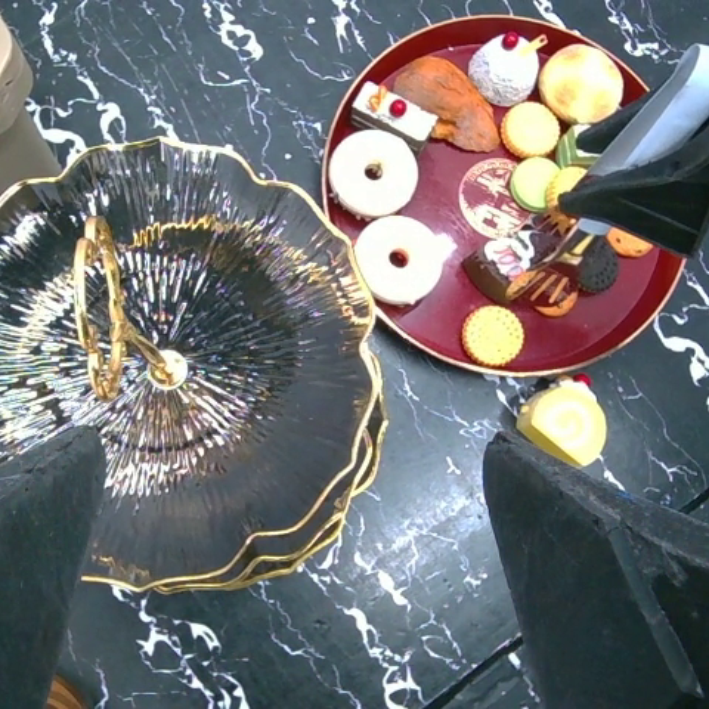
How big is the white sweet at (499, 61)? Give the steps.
True span ≈ 5.5 cm
Opposite edges: (485, 43), (527, 97)
Span in pixels = √((527 - 485)² + (97 - 43)²) = 68 px
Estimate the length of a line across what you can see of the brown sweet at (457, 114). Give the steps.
True span ≈ 9.5 cm
Opposite edges: (413, 62), (488, 151)
Span in pixels = √((488 - 413)² + (151 - 62)²) = 116 px
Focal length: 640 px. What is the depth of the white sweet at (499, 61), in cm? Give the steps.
Distance from the camera = focal length × true span / span in pixels = 640 × 5.5 / 68 = 51.8 cm
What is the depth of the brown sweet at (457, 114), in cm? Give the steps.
Distance from the camera = focal length × true span / span in pixels = 640 × 9.5 / 116 = 52.4 cm
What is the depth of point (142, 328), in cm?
26.0
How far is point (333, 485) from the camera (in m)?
0.233
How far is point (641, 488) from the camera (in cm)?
50.6
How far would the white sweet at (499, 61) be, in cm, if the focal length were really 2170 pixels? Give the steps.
Distance from the camera = focal length × true span / span in pixels = 2170 × 5.5 / 68 = 175.5 cm
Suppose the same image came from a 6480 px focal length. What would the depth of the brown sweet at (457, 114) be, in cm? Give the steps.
Distance from the camera = focal length × true span / span in pixels = 6480 × 9.5 / 116 = 530.7 cm
